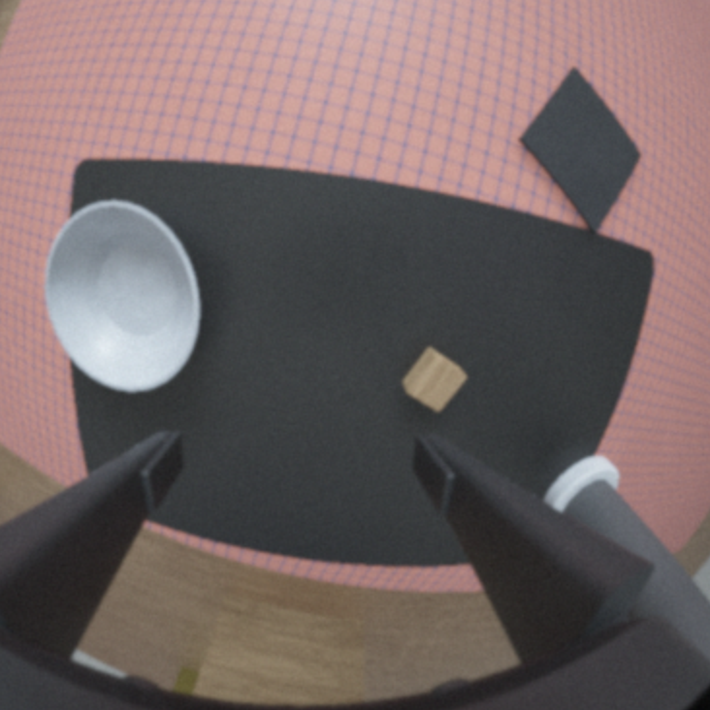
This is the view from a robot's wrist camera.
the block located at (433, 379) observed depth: 23.7 cm
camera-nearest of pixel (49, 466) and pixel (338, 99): pixel (338, 99)
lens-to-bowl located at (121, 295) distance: 21.9 cm
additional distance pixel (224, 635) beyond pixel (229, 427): 87.8 cm
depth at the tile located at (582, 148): 20.0 cm
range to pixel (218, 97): 17.9 cm
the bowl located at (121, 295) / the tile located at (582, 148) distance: 36.6 cm
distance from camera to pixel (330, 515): 29.9 cm
